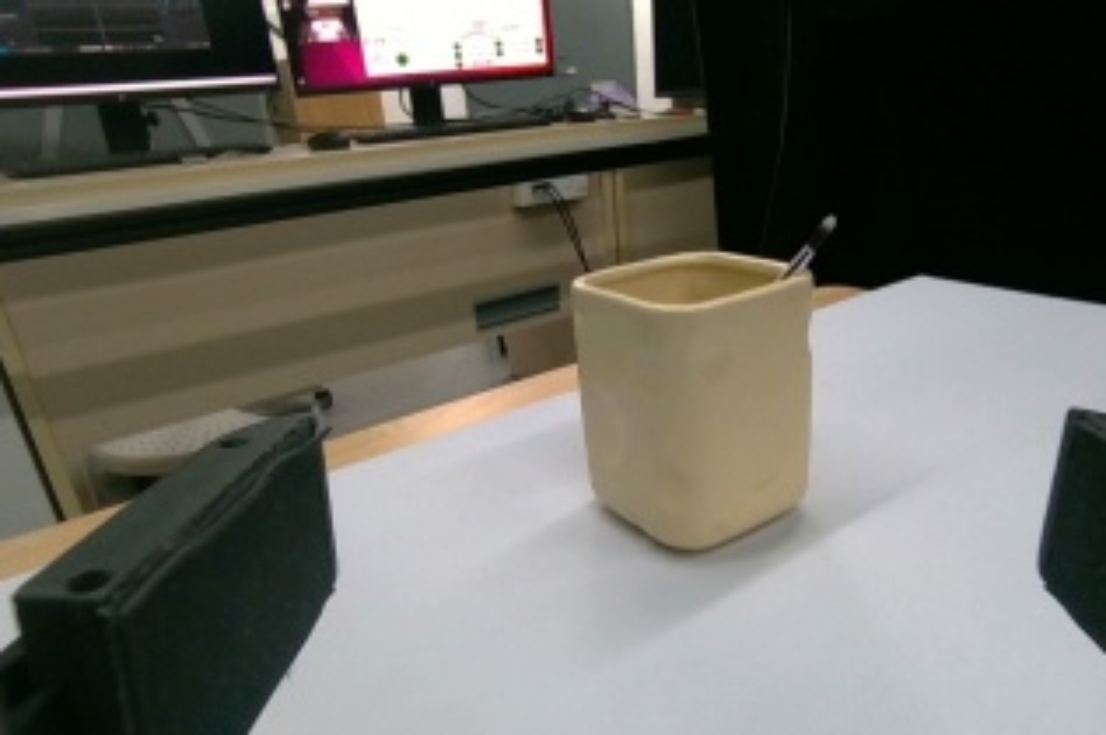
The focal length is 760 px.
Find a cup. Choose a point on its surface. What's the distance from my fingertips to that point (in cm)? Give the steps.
Where the fingertips would meet: pixel (669, 445), depth ≈ 11.4 cm
Cup: pixel (694, 397), depth ≈ 28.6 cm
Forward = object depth - fingertip depth = 28.6 - 11.4 = 17.2 cm
Right of the fingertips ≈ 2.4 cm
Down from the fingertips ≈ -0.7 cm
Straight-line distance = sqrt(forward^2 + right^2 + down^2) = sqrt(17.2^2 + 2.4^2 + (-0.7)^2) = 17.4 cm
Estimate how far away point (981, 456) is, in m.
0.38
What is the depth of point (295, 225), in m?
1.36
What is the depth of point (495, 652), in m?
0.27
